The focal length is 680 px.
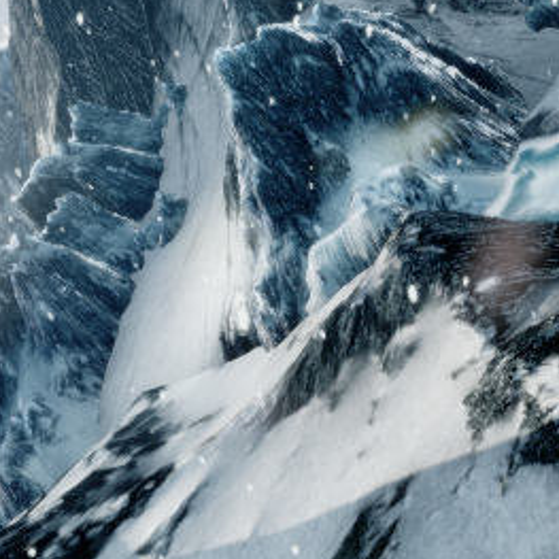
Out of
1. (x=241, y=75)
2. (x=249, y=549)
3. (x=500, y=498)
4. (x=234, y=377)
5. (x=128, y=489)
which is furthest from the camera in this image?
(x=241, y=75)

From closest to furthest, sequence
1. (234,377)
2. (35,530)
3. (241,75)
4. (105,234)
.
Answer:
1. (35,530)
2. (234,377)
3. (241,75)
4. (105,234)

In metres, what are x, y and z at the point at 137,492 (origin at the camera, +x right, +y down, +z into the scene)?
(-2.21, 3.36, 11.17)

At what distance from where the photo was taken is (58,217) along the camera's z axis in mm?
28403

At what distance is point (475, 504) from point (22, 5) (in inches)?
1833

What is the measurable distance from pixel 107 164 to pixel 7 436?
13.1m

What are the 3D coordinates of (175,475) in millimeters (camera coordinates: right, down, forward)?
(-1557, 2992, 10764)

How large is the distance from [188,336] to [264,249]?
4.74 meters

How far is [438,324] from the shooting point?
22.7 ft

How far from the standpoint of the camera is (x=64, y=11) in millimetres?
38320

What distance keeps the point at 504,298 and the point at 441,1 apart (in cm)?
1545

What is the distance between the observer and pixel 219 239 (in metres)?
20.1

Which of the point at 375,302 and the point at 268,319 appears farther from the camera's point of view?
the point at 268,319

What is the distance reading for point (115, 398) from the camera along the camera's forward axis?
67.1 ft

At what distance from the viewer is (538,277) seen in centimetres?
633

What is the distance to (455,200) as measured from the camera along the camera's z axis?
481 inches

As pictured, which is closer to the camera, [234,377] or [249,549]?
[249,549]

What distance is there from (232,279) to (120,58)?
2312 cm

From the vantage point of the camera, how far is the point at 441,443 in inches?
207

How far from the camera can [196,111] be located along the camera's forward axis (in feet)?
99.3

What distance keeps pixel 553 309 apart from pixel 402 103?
10049 mm

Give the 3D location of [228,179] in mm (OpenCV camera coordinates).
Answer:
(-1417, -2967, 20052)

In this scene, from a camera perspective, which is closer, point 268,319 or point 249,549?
point 249,549
